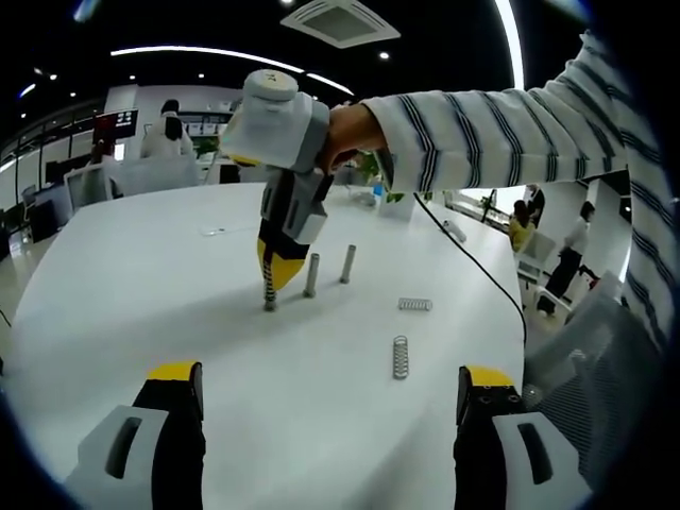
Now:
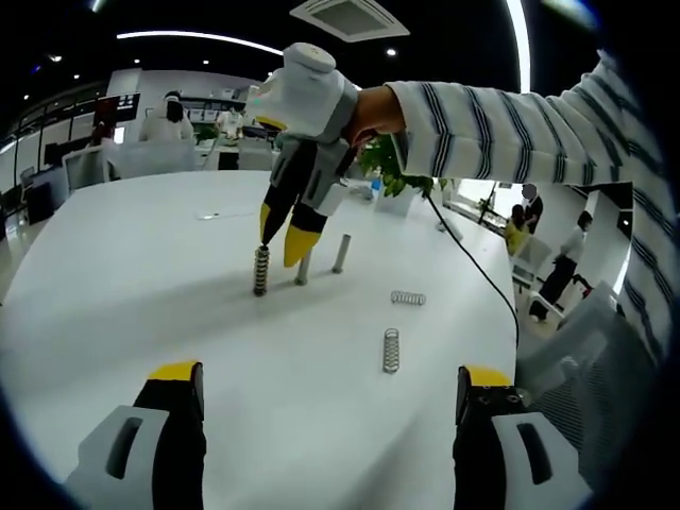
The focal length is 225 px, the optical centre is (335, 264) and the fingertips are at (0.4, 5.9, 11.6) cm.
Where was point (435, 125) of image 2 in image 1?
[419, 142]
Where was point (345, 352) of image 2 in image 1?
[355, 361]
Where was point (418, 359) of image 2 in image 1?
[427, 364]
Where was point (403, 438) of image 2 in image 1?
[407, 441]
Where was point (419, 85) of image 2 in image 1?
[397, 100]
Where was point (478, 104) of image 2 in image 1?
[462, 113]
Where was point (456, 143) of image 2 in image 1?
[443, 159]
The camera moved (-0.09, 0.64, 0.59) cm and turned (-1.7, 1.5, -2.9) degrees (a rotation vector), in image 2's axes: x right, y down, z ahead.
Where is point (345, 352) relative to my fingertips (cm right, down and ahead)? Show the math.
Match in image 1: (355, 361)
Lens distortion: small
Corrected for the turn = (355, 361) rotated by (1.7, -1.5, 2.9) degrees = (344, 354)
Shift in y = 354 - 352 = 2 px, too small to triangulate
Estimated depth ≈ 20.6 cm
Right of the camera ≈ 1.0 cm
Down from the camera ≈ 8.5 cm
Offset = (right, down, depth) - fingertips = (1.0, 8.5, 20.6) - (0.4, 5.9, 11.6) = (0.6, 2.6, 9.0) cm
Between the fingers? no
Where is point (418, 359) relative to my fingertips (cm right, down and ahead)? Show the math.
Match in image 1: (427, 364)
Lens distortion: too large to triangulate
Estimated depth ≈ 21.5 cm
Right of the camera ≈ 9.0 cm
Down from the camera ≈ 10.2 cm
Offset = (right, down, depth) - fingertips = (9.0, 10.2, 21.5) - (0.4, 5.9, 11.6) = (8.6, 4.3, 9.9) cm
Between the fingers? no
